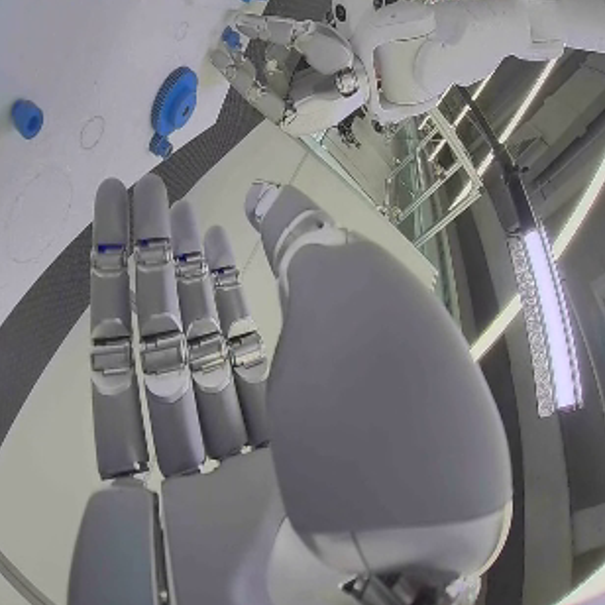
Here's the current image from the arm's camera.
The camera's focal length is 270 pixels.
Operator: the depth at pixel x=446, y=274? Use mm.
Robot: approximately 1973 mm
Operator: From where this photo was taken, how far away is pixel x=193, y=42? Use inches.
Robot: approximately 7.1 in
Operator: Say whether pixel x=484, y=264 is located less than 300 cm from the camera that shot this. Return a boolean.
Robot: true
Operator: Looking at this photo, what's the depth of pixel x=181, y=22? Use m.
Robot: approximately 0.149 m
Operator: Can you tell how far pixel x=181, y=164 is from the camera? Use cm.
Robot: approximately 36.0 cm
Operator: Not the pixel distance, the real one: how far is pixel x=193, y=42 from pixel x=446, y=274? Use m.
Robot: approximately 2.204 m
